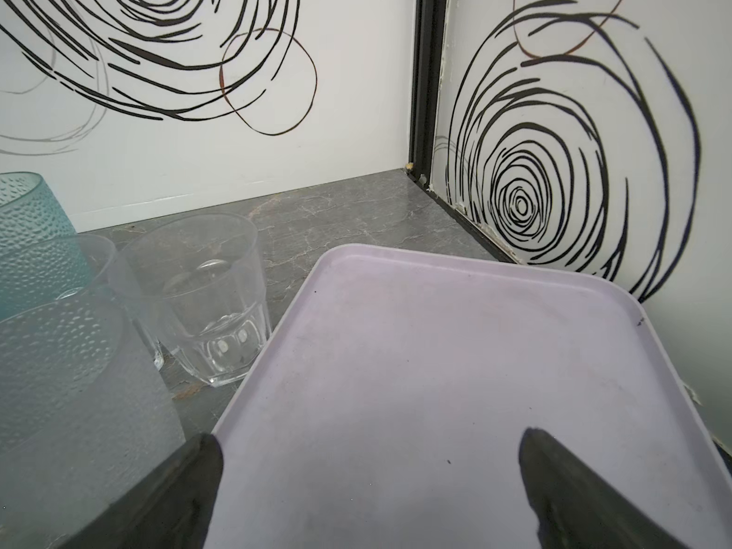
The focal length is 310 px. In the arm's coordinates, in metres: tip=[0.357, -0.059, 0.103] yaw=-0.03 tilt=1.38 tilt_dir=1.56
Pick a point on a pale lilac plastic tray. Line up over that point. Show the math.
Pale lilac plastic tray: pixel (423, 353)
Spot straight below the gripper: (377, 546)
Gap right in the picture ~ 0.038 m
Gap up in the picture ~ 0.106 m
Picture right, in the arm's axes = (cos(yaw), sin(yaw)) = (cos(-0.03), sin(-0.03)) = (1.000, -0.030)
Picture up, in the arm's axes = (-sin(yaw), cos(yaw)) = (0.030, 1.000)
Move = gap right * picture right + gap up * picture up = 0.038 * (1.000, -0.030) + 0.106 * (0.030, 1.000) = (0.041, 0.105) m
Target = tip + move = (0.357, -0.059) + (0.041, 0.105) = (0.398, 0.046) m
Distance to move = sqrt(0.041**2 + 0.105**2) = 0.113 m
Lined up before moving (within 0.02 m)? 0.113 >= 0.02, so no
